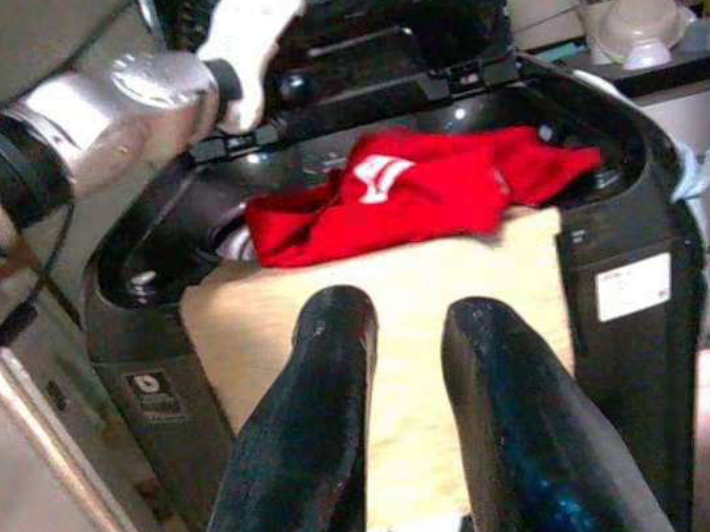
Need the closer of pixel (497, 373) and pixel (493, 282) to the camera. Reply in plain English.
Out of pixel (497, 373) and pixel (493, 282), closest to the camera is pixel (497, 373).
How far is pixel (307, 66) from where the picture was taken? Reply in plain English.
Along the camera's viewing axis, pixel (307, 66) is 755 mm out.
What's the camera depth reading for pixel (350, 216)? Reply in plain English.
Pixel (350, 216) appears at a camera distance of 469 mm.
what's the real distance pixel (350, 216) to pixel (497, 373)
Reply in plain English.
The straight-line distance between pixel (350, 216) and pixel (497, 373) is 398 mm.
In this picture, how far from the camera is pixel (515, 146)? Reply in plain English.
The camera is separated from pixel (515, 146) by 435 mm.
Tell me how far into the scene pixel (254, 50) sits, measured from the camera. Reply in plain English.
The camera is separated from pixel (254, 50) by 366 mm.
Range to pixel (337, 309)? Reply in plain English.
The z-distance from the camera to pixel (337, 309) is 84 mm.
